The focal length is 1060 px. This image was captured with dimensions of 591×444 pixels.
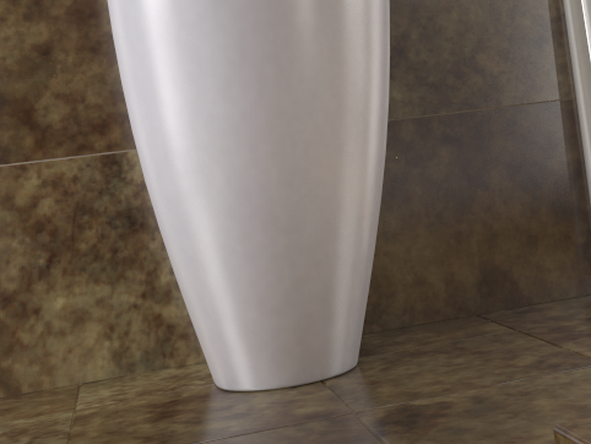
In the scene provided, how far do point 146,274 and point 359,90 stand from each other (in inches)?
21.4

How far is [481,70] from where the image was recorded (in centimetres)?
195

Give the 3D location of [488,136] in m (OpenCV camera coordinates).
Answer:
(0.35, -0.15, 1.96)

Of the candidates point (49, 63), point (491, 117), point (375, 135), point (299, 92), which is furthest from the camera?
point (491, 117)

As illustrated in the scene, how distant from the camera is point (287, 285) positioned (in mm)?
1541

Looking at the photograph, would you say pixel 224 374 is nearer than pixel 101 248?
Yes

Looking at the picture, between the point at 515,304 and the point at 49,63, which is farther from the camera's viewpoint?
the point at 515,304

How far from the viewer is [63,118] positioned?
1839 millimetres

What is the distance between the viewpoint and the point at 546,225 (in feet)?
6.49

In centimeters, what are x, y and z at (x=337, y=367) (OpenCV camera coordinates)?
(6, 20, 161)

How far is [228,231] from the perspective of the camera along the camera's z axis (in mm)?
1524

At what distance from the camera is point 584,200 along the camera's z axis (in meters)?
1.99

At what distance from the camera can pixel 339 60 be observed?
4.92ft

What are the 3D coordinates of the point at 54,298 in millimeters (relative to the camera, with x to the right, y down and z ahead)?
(-383, 112, 1850)

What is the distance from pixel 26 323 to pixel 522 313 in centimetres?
82

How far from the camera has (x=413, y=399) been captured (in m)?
1.41

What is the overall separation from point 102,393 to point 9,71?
533mm

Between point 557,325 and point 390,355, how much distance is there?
273 millimetres

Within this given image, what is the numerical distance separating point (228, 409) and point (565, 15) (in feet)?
3.11

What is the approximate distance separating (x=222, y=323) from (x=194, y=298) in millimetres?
58

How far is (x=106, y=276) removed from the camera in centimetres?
186

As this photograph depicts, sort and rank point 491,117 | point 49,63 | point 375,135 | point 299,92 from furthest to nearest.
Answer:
point 491,117, point 49,63, point 375,135, point 299,92

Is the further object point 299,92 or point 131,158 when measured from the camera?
point 131,158
